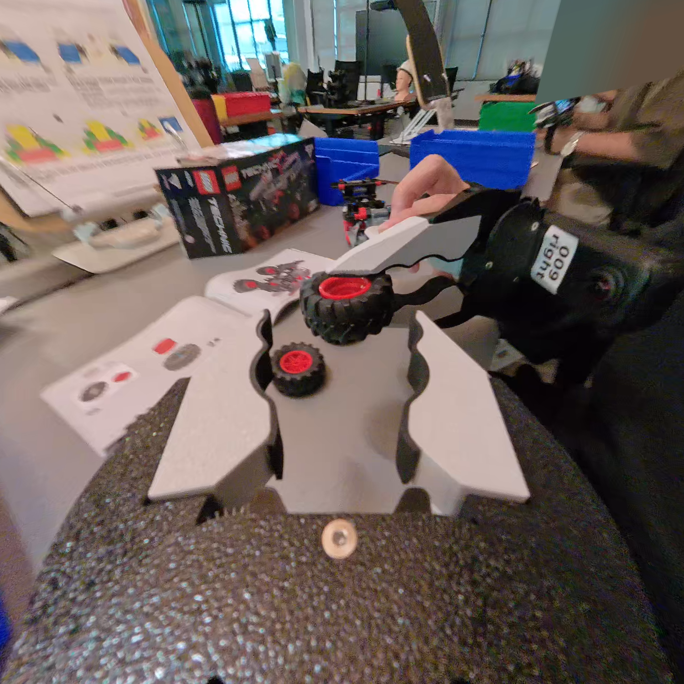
<question>camera to the spot at (17, 453) distance pls
[1] 53mm
[2] 519mm
[3] 242mm
[4] 113mm</question>
<answer>[3] 242mm</answer>
<question>How much distance separates the camera from the spot at (326, 429)?
[1] 253mm
[2] 163mm</question>
<answer>[1] 253mm</answer>
<question>Of the spot at (609, 109) and the spot at (642, 404), which sits deeper in the scene?
[1] the spot at (609, 109)
[2] the spot at (642, 404)</question>
<answer>[1] the spot at (609, 109)</answer>
<question>How far does the spot at (371, 501) lie from the point of view of this shot?
[1] 384mm
[2] 210mm</question>
<answer>[2] 210mm</answer>
<question>What's the distance between the spot at (642, 404) and the spot at (371, 501)?
[1] 206mm
[2] 321mm</question>
<answer>[1] 206mm</answer>
